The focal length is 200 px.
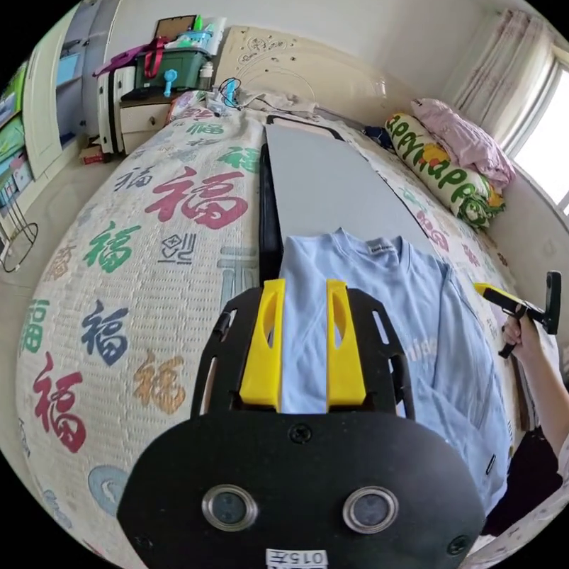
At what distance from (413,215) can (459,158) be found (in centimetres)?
98.1

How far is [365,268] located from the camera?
1.456ft

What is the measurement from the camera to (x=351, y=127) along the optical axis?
5.314 feet

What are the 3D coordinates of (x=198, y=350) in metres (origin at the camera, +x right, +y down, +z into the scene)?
(-0.140, 0.106, 0.298)

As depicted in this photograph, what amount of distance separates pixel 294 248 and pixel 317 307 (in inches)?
5.22

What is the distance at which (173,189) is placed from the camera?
500mm

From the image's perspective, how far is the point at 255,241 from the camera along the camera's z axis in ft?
1.486

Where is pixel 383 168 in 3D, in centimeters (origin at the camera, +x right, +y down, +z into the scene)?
(64.6, -76.8, 107.6)

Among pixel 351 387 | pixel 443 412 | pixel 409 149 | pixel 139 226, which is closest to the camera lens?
pixel 351 387

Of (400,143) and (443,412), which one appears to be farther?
(400,143)

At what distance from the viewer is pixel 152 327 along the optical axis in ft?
0.974

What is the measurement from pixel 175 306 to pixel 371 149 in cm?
174.7

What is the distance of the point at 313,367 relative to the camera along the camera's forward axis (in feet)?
1.006

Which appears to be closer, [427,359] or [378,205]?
[427,359]

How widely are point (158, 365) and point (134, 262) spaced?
0.727 feet

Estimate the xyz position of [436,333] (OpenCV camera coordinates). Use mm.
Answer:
(372, 126, 395)

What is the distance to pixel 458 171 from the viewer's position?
3.115ft

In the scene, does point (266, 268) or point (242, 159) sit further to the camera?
point (242, 159)

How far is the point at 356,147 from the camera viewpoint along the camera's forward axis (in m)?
1.162

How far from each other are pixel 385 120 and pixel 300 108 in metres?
1.158

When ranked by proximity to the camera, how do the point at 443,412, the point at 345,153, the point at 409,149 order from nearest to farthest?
the point at 443,412
the point at 345,153
the point at 409,149

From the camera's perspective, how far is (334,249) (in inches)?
17.97

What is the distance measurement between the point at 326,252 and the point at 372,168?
0.842 meters
